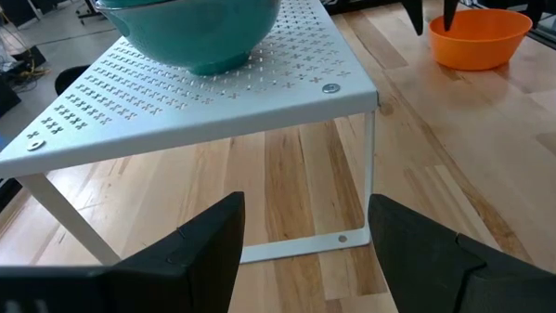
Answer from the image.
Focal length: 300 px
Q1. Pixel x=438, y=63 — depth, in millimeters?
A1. approximately 430 millimeters

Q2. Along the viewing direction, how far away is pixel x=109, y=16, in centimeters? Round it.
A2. approximately 16 centimeters

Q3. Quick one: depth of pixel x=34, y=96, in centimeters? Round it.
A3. approximately 305 centimeters

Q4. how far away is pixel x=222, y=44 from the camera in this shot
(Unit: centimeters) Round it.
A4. approximately 17 centimeters

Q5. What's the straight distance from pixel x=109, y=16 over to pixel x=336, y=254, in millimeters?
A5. approximately 217 millimeters

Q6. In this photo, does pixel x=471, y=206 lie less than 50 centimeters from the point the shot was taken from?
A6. yes

